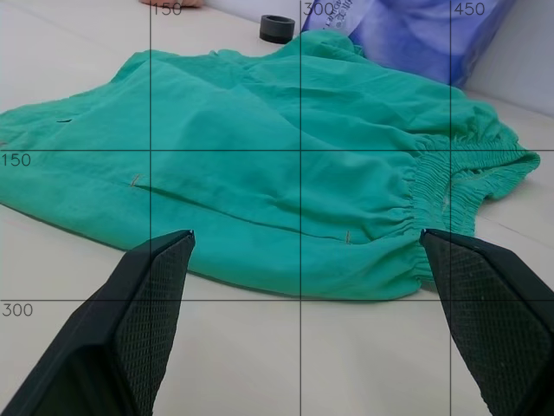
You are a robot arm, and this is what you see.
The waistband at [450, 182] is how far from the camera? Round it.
The range from the camera to the waistband at [450, 182] is 26 cm.
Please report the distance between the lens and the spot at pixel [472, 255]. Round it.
Looking through the camera, the spot at pixel [472, 255] is about 8 cm away.
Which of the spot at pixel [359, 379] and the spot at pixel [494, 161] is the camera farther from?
In terms of distance to the camera, between the spot at pixel [359, 379] and the spot at pixel [494, 161] the larger belongs to the spot at pixel [494, 161].
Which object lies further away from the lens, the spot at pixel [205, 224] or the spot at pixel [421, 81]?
Between the spot at pixel [205, 224] and the spot at pixel [421, 81], the object deeper in the scene is the spot at pixel [421, 81].
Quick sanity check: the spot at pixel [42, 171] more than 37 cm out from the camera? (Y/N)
N
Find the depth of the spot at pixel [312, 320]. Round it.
In camera coordinates, the spot at pixel [312, 320] has a depth of 16 cm.
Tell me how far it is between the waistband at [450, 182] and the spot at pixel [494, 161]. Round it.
The estimated distance from the spot at pixel [494, 161] to the waistband at [450, 182] is 7 cm.
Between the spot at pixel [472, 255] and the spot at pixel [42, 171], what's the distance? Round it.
The straight-line distance between the spot at pixel [472, 255] and the spot at pixel [42, 171] is 23 cm.
